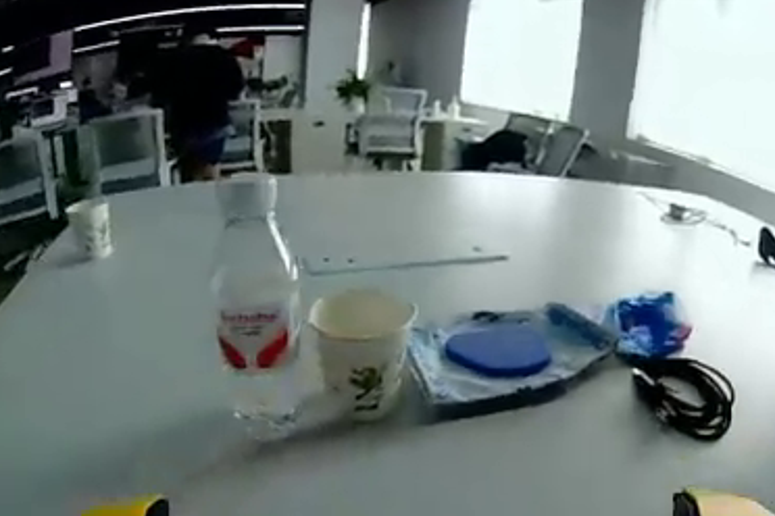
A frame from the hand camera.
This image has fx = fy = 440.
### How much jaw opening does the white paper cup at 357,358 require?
Approximately 0.060 m

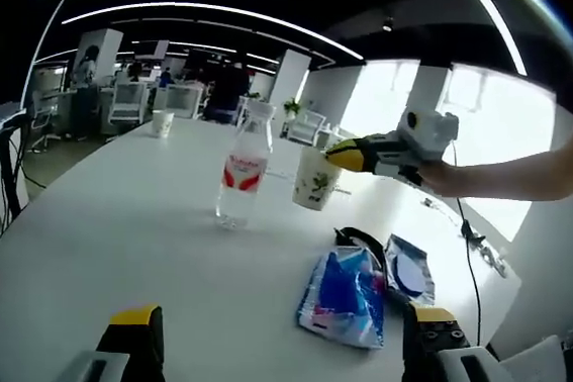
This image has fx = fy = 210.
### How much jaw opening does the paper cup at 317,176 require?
Approximately 0.057 m

